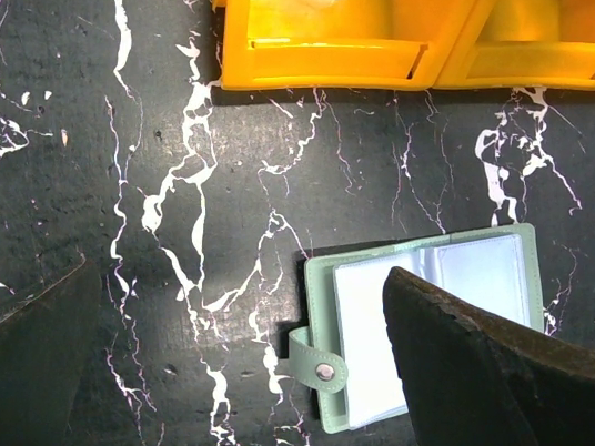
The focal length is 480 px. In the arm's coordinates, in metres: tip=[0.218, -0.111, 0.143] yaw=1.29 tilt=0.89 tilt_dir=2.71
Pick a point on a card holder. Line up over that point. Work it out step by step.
Card holder: at (318, 366)
Going straight down, the gripper lands at: (198, 247)
Offset right in the image: about 0.059 m
Offset up in the image: about -0.062 m
Image right, in the arm's axes = (cos(yaw), sin(yaw)) = (cos(1.29), sin(1.29)) = (0.277, 0.961)
Image up, in the arm's axes = (-sin(yaw), cos(yaw)) = (-0.961, 0.277)
Move = offset right * image right + offset up * image up = 0.059 * (0.277, 0.961) + (-0.062) * (-0.961, 0.277) = (0.076, 0.040) m
New position = tip + move = (0.218, -0.111) + (0.076, 0.040) = (0.294, -0.071) m
Length of the move = sqrt(0.076^2 + 0.040^2) = 0.086 m
Lined up to begin with (within 0.02 m)? 0.086 >= 0.02, so no
